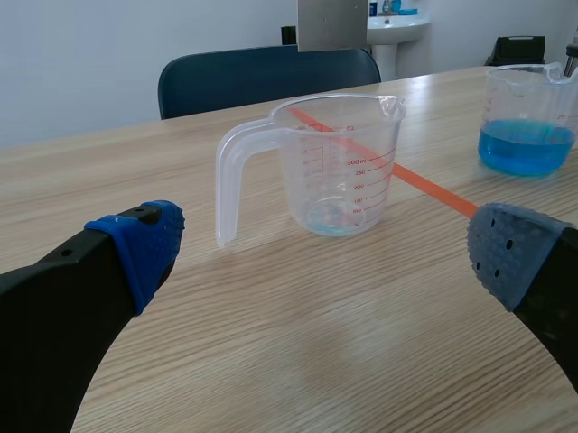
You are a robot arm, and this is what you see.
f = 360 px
How far off is the blue chair at [272, 76] from whoever took this picture?
around 27.7 inches
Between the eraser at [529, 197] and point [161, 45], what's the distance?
I can't tell, because I don't see any eraser.
Check if point [368, 197] is closer to camera than point [276, 358]. Answer yes or no.
no
Need depth of point [144, 371] from the camera.
around 7.1 inches
